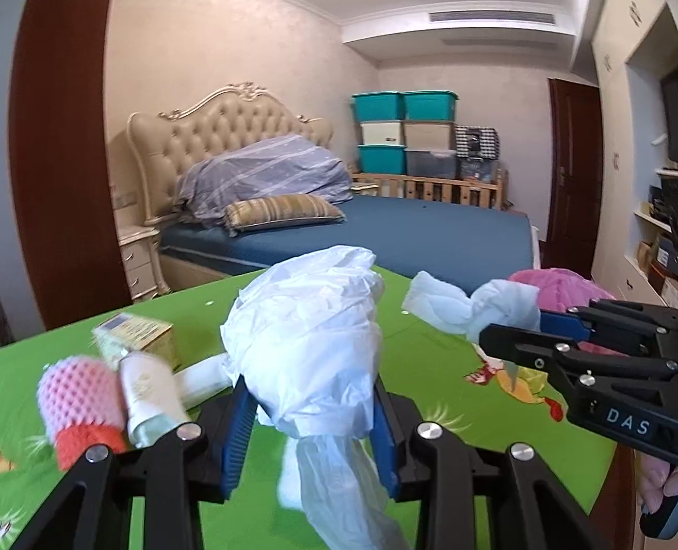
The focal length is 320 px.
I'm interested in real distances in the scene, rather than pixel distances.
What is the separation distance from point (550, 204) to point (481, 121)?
52.10 inches

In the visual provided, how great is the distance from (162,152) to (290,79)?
61.84 inches

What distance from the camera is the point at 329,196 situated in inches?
84.85

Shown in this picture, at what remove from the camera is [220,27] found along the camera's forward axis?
6.066 feet

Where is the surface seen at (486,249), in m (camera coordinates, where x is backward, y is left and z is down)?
(-1.155, -0.579, -0.104)

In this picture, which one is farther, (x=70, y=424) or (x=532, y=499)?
(x=70, y=424)

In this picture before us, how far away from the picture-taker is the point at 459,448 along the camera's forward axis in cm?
6.6

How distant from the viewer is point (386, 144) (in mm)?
3349

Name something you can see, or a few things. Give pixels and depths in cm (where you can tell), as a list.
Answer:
- pink foam net [75,398]
- white bottle [154,392]: 20.2 cm
- small box [137,338]: 26.5 cm
- crumpled white plastic bag [305,336]: 9.5 cm
- pink-lined bin [558,290]: 49.3 cm

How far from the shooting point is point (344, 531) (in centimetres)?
7.9

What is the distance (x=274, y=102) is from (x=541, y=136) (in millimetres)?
3048

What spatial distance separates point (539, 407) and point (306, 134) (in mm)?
2931

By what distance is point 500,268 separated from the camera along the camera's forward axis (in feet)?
3.175

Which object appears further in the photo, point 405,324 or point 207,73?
point 207,73

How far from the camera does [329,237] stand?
1.283 m

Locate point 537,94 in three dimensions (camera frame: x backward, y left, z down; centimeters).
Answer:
(-282.3, -243.4, -219.0)

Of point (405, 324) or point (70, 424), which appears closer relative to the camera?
point (70, 424)

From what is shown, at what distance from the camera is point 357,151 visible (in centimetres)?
364.7
